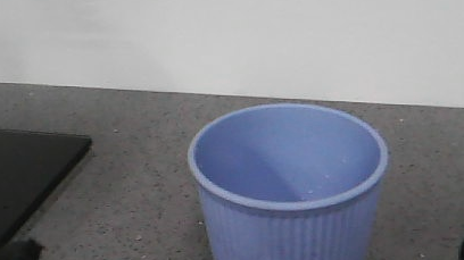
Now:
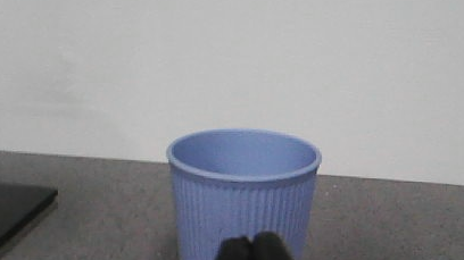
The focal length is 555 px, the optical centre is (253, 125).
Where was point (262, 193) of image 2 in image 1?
[309, 221]
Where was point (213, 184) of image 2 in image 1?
[245, 210]
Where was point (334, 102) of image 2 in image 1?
[403, 20]
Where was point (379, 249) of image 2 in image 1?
[455, 211]
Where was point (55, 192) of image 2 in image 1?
[88, 142]
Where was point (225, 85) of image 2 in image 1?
[271, 5]
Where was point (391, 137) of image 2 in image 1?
out of view
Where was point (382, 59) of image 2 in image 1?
out of view
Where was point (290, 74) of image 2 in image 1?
out of view
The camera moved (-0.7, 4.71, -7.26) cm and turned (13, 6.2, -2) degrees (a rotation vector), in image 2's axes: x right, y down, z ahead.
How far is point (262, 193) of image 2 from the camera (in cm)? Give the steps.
Same point in image 1: (309, 221)
Lens distortion: small
Corrected for the turn = (309, 221) rotated by (-13, -6.2, 2) degrees = (244, 359)
Parallax in y = 359 - 193 = 166 px
Pixels from centre = 359 - 125 = 234 px
Depth = (focal length × move down - pixels from centre × move ahead) / parallax = (555 × 4.71 - 234 × (-7.26)) / 166 = (2614.05 - (-1698.84)) / 166 = 4312.89 / 166 = 26.0 cm
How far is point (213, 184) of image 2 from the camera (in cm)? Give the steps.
Same point in image 1: (245, 210)
Lens distortion: small
Corrected for the turn = (245, 210) rotated by (-13, -6.2, 2) degrees = (176, 346)
Parallax in y = 346 - 184 = 162 px
Pixels from centre = 346 - 125 = 221 px
Depth = (focal length × move down - pixels from centre × move ahead) / parallax = (555 × 4.71 - 221 × (-7.26)) / 162 = (2614.05 - (-1604.46)) / 162 = 4218.51 / 162 = 26.0 cm
